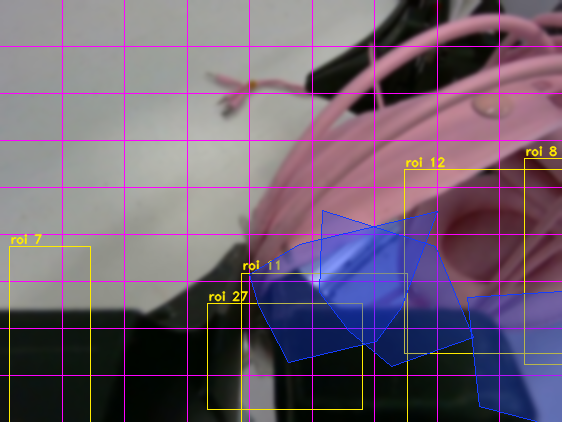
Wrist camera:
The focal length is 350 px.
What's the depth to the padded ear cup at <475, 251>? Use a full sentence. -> From the lens, the padded ear cup at <475, 251> is about 19.3 cm away.
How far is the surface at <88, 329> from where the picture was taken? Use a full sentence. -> In this image, the depth of the surface at <88, 329> is roughly 3.4 cm.
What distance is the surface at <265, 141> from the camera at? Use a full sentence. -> The camera depth at the surface at <265, 141> is 46.8 cm.
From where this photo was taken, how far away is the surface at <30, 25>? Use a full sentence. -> The depth of the surface at <30, 25> is 42.2 cm.
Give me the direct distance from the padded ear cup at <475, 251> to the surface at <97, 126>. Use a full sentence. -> Measured point to point, the padded ear cup at <475, 251> and the surface at <97, 126> are 42.4 cm apart.
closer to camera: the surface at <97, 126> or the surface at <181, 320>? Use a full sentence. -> Checking the surface at <97, 126> against the surface at <181, 320>, the one with less depth is the surface at <181, 320>.
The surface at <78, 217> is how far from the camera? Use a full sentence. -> The surface at <78, 217> lies at roughly 40.3 cm from the camera.
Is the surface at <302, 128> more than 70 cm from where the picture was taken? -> No
